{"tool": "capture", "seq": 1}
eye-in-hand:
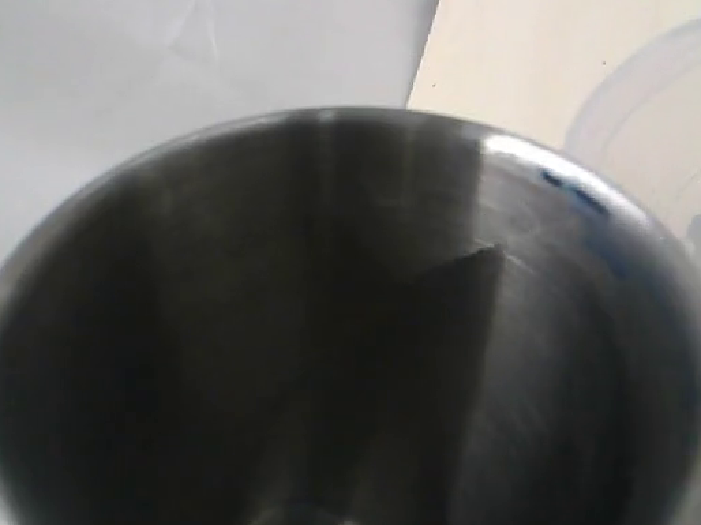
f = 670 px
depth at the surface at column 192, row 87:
41 centimeters.
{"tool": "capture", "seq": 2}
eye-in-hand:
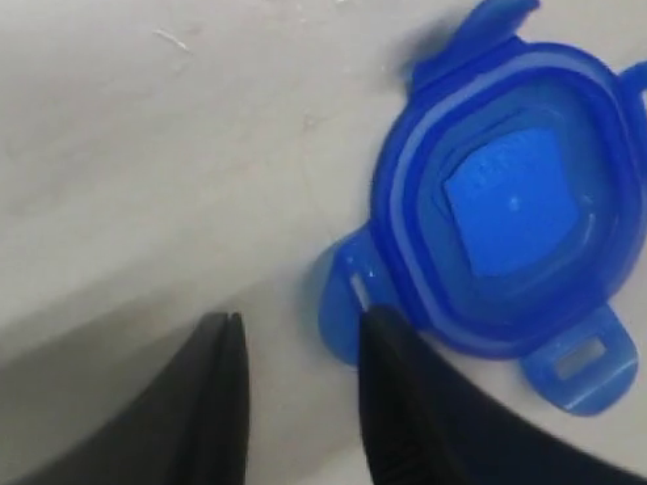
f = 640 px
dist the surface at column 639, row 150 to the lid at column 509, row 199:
4 centimeters.
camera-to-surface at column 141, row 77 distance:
14 centimeters.
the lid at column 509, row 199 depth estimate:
17 centimeters.
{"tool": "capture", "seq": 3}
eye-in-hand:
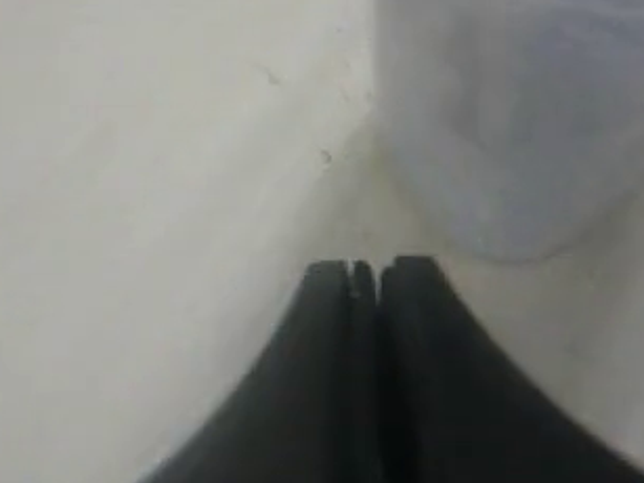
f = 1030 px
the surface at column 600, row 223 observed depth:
25 centimeters.
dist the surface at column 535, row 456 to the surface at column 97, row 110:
21 centimeters.
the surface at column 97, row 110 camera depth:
27 centimeters.
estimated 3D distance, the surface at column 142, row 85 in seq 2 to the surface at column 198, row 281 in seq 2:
5 centimeters.
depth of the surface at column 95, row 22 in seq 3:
28 centimeters.
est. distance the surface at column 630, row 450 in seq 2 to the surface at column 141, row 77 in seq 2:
19 centimeters.
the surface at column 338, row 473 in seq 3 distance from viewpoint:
8 centimeters.
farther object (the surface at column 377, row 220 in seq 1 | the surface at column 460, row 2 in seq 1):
The surface at column 460, row 2 in seq 1.
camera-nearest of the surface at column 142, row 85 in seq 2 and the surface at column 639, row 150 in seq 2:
The surface at column 142, row 85 in seq 2.
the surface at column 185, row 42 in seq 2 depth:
14 centimeters.
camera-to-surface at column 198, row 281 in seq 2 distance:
15 centimeters.
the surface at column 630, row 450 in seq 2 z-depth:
22 centimeters.
